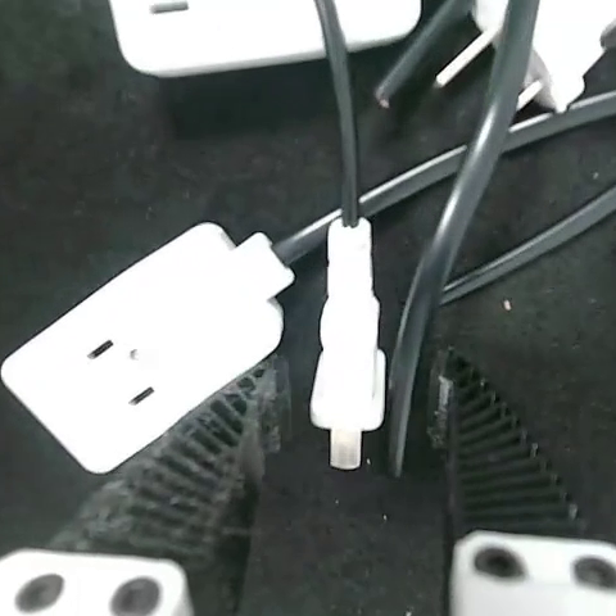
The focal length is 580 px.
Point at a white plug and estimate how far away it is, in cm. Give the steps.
Pixel: (191, 317)
Edge pixels: (44, 425), (274, 255)
Apparent span = sqrt((274 - 44)^2 + (425 - 255)^2) = 286 px
Actual span ≈ 5.6 cm
Distance from the camera = focal length * actual span / apparent span = 580 * 5.6 / 286 = 11.4 cm
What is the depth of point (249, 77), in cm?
11.1
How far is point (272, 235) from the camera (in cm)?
12.0
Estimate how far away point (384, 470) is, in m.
0.14
